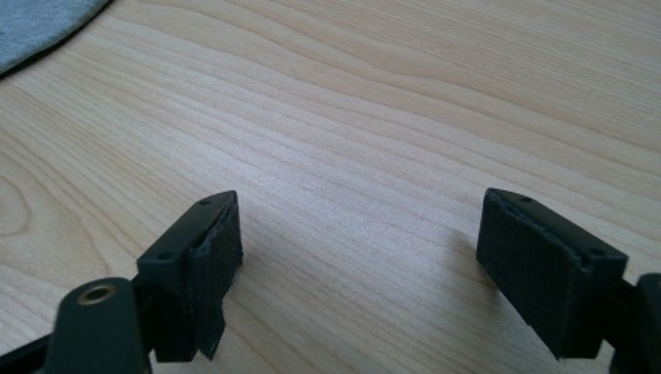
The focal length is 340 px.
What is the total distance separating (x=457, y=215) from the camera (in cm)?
11.8

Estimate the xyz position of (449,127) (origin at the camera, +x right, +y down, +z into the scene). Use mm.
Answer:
(46, -23, 129)

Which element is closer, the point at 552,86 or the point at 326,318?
the point at 326,318

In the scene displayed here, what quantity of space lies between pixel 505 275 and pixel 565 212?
0.05 m

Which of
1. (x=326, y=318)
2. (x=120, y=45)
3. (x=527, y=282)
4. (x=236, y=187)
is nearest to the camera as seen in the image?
(x=527, y=282)

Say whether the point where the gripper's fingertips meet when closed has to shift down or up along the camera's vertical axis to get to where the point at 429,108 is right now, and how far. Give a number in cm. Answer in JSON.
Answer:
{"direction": "up", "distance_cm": 3.8}

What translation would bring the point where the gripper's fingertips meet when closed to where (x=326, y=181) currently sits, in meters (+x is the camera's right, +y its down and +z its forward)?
(-0.010, -0.008, 0.014)

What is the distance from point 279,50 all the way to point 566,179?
12.6cm

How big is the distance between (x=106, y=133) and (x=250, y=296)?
3.60 inches

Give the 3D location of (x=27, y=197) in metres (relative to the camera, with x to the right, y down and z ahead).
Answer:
(-0.110, 0.004, 0.123)

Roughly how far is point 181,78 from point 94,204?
6.4 centimetres

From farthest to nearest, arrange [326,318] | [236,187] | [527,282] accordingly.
[236,187]
[326,318]
[527,282]

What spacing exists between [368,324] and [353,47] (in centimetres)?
11.5

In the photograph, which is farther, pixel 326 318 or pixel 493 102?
pixel 493 102

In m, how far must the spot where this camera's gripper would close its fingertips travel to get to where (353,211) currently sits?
0.008

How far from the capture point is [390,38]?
15.3 centimetres

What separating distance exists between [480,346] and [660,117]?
0.11 meters

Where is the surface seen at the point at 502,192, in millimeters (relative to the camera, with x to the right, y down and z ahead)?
(44, 1, 87)

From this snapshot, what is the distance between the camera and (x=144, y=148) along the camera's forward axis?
0.434 feet

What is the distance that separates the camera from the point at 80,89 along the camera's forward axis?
0.477ft

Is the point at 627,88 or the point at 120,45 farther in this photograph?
the point at 120,45

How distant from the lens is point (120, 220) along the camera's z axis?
0.12 m

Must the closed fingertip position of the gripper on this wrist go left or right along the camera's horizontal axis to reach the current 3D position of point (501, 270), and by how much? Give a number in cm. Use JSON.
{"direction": "right", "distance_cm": 3.3}

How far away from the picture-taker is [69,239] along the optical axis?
114 mm

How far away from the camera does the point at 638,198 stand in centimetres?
11.1

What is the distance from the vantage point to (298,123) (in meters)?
0.14

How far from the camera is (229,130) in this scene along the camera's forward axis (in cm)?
13.6
